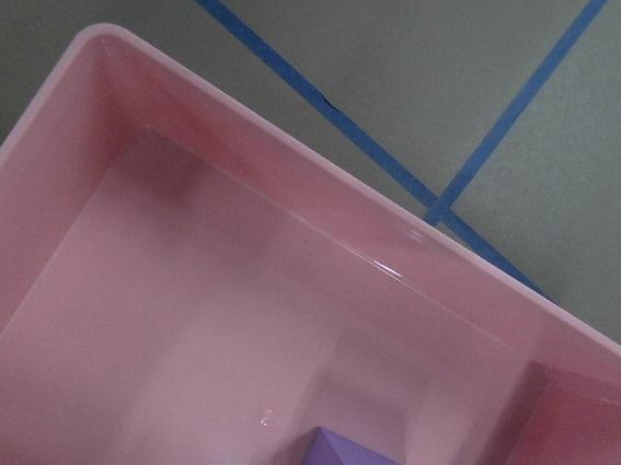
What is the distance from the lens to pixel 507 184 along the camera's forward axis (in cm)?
33.6

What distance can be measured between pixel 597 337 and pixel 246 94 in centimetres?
22.8

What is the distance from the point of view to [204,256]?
0.30 meters

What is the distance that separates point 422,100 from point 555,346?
0.549ft

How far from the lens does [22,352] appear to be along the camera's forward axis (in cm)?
27.7

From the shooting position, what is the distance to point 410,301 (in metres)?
0.32

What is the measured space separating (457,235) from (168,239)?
18.1 centimetres

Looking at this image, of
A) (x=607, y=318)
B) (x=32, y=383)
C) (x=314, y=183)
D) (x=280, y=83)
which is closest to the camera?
(x=314, y=183)

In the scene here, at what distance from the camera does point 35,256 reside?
26.4cm

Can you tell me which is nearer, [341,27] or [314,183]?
[314,183]

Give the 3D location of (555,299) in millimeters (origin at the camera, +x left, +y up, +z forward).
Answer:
(-161, -44, 337)

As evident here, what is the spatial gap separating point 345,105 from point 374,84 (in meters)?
0.02

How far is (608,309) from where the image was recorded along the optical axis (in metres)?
0.34

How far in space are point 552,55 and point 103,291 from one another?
0.33 metres

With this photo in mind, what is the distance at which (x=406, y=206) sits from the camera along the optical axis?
32.5 cm

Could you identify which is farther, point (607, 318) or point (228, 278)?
point (607, 318)

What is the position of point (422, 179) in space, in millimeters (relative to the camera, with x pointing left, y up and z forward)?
(-71, 34, 327)

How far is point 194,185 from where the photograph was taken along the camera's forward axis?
29.9cm

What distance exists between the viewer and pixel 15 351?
10.88 inches

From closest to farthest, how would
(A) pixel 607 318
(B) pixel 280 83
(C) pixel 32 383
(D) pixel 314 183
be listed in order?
(D) pixel 314 183 < (C) pixel 32 383 < (B) pixel 280 83 < (A) pixel 607 318

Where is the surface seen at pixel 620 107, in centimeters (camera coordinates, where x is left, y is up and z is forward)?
(-21.2, 8.5, 35.4)

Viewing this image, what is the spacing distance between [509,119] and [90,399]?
1.022 ft

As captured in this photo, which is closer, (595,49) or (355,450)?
(355,450)
